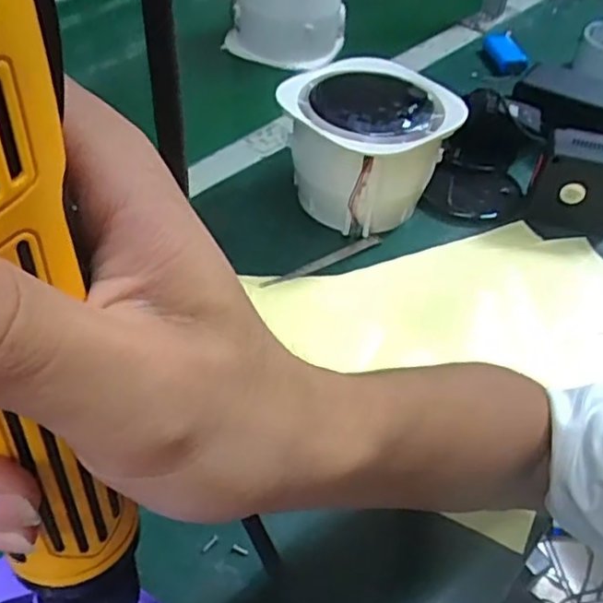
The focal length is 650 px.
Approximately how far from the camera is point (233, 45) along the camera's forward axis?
2.695 ft

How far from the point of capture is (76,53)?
1.059 m

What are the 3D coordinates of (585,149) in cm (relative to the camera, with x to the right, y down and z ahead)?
(24.7, -13.1, 57.0)

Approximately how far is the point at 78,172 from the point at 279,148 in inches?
22.37

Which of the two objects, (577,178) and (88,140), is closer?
(88,140)

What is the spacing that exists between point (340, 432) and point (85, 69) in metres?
1.073

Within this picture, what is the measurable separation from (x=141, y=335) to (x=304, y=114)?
467 millimetres

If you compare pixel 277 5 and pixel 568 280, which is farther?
pixel 277 5

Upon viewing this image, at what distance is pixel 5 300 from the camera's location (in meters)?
0.088

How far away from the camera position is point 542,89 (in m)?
0.678

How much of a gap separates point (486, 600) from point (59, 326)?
0.348m

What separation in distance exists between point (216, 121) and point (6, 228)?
90.4cm

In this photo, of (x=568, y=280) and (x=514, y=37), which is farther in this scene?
(x=514, y=37)

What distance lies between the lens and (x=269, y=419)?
0.447 feet

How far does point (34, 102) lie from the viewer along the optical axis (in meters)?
0.095

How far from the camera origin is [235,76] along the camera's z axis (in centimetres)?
85.8

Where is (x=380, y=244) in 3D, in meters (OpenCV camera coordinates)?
(0.069, -0.050, 0.573)

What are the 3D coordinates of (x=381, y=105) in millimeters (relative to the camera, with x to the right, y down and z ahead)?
(66, -161, 539)

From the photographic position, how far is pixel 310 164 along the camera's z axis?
0.556 metres

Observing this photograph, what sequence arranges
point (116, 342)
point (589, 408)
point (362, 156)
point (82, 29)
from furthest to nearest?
point (82, 29) > point (362, 156) > point (589, 408) > point (116, 342)

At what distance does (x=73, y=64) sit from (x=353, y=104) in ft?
2.352

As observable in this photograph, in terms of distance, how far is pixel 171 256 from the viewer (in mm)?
125

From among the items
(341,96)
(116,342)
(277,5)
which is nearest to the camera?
(116,342)
